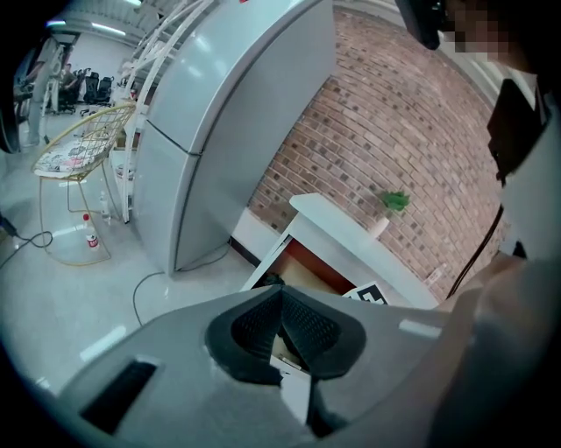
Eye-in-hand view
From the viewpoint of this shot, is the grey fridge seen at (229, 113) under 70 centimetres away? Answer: yes
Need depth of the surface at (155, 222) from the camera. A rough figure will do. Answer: 45 centimetres or so.
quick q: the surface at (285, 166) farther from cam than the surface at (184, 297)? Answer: yes
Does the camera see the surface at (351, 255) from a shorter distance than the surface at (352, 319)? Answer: no
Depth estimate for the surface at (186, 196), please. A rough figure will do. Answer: Maybe 41 centimetres.
